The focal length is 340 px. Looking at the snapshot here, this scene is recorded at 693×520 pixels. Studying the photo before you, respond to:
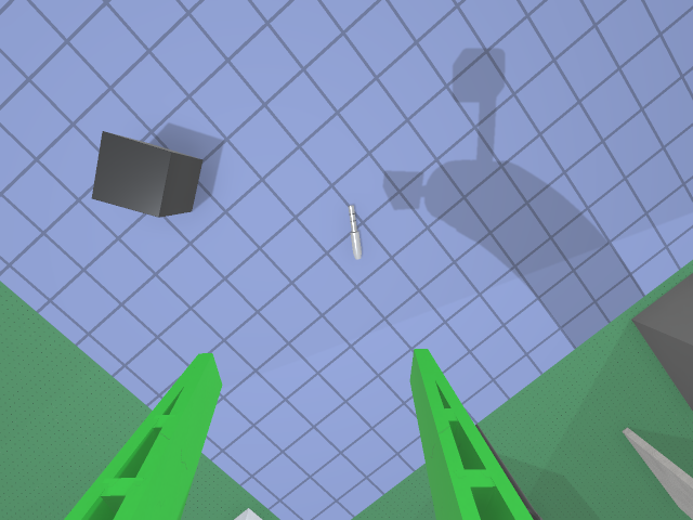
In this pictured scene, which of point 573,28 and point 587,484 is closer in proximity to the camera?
point 573,28

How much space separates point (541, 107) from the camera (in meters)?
0.371

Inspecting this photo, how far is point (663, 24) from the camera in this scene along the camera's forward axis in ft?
1.188

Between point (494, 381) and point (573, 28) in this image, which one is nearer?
point (573, 28)

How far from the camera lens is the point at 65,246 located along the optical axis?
1.196ft

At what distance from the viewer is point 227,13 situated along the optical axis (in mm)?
331

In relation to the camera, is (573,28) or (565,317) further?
(565,317)

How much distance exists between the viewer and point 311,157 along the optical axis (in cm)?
36.4

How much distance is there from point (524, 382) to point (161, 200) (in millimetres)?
472

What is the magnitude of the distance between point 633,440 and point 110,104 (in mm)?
2141

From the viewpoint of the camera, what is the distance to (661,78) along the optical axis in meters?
0.374

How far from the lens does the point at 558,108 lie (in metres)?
0.372

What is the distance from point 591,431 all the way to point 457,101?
6.013 ft

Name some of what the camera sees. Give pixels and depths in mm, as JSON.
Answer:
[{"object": "block", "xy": [145, 177], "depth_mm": 284}, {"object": "plug", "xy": [354, 234], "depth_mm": 375}]

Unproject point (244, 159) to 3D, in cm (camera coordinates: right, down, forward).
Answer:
(-10.9, -10.7, 36.0)

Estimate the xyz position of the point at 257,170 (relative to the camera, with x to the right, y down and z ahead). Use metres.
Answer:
(-0.096, -0.096, 0.363)

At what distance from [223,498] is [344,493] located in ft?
4.499

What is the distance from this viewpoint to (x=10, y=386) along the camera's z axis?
1.306m
